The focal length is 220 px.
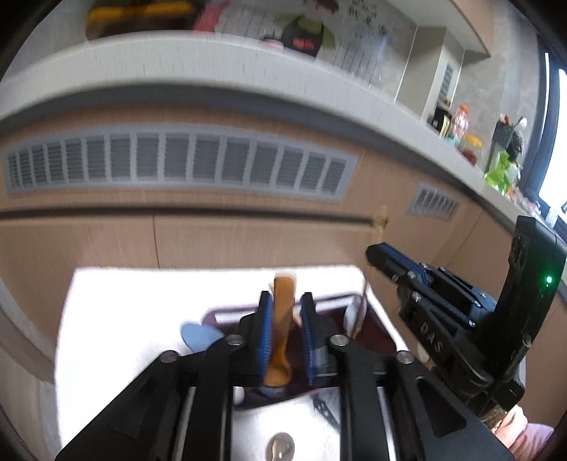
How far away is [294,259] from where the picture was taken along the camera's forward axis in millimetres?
406

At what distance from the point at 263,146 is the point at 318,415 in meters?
0.344

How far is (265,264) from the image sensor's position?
388 millimetres

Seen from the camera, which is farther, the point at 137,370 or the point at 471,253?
the point at 471,253

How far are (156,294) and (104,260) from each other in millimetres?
113

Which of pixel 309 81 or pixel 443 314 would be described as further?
pixel 309 81

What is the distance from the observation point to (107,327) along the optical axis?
0.665 feet

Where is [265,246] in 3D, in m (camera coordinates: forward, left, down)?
(0.363, 0.031, 0.011)

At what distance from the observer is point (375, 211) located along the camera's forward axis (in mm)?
397

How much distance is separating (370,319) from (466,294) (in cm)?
12.4

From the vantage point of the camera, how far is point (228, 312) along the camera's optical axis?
0.184 metres

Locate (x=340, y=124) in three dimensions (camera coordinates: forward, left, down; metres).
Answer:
(0.265, -0.078, -0.160)

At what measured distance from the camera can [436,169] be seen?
1.255ft

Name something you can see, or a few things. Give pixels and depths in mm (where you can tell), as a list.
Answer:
- white cloth (124, 319): 224 mm
- wooden spoon (282, 330)
- dark purple tray (379, 333): 216 mm
- pale blue spoon (198, 337): 135 mm
- metal spoon bowl (280, 449)

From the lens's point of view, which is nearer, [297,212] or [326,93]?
[326,93]

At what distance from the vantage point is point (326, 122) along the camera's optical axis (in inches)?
10.16

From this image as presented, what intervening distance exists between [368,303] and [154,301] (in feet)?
0.950

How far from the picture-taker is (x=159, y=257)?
303mm
